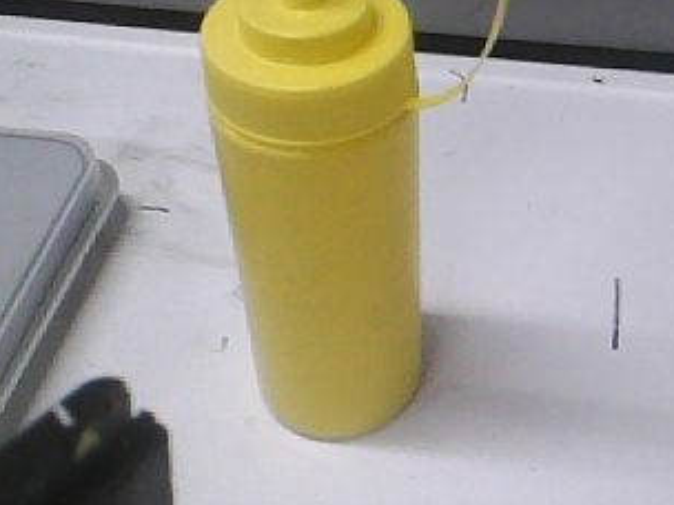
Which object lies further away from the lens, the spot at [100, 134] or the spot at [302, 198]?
The spot at [100, 134]
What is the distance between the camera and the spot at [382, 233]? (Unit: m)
0.338 m
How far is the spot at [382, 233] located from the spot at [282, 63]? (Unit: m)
0.068 m
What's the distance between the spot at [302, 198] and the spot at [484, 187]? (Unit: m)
0.195 m
